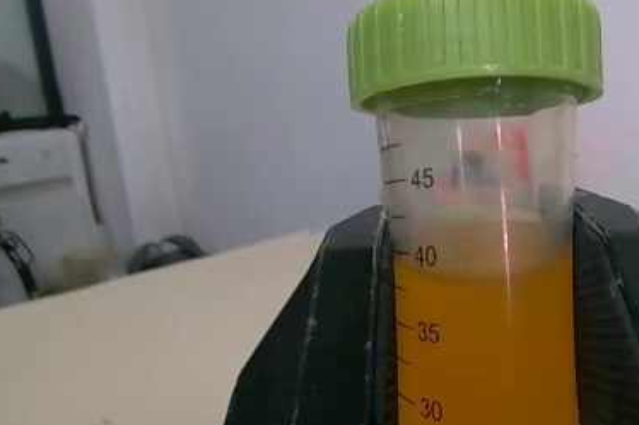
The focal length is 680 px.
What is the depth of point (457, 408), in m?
0.084
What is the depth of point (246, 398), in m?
0.063
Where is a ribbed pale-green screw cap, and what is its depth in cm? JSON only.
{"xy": [484, 28], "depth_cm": 7.5}
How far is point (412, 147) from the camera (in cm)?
8.3
